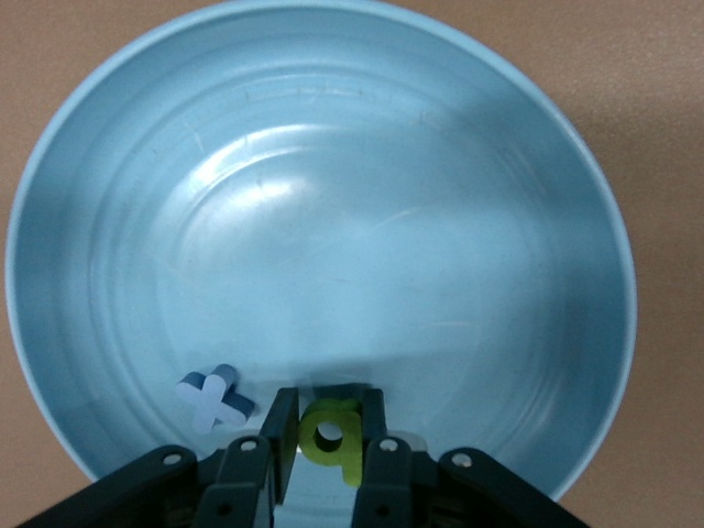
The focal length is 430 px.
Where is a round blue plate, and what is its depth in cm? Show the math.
Location: (330, 132)
Edge pixels: (9, 229), (632, 257)
Size in pixels = √((632 − 9)² + (257 − 229)²) = 624 px
True size ≈ 18.6 cm
Depth = focal length × true size / size in pixels = 430 × 18.6 / 624 = 12.8 cm
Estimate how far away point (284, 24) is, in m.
0.12
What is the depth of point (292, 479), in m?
0.17
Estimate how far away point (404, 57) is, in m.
0.12
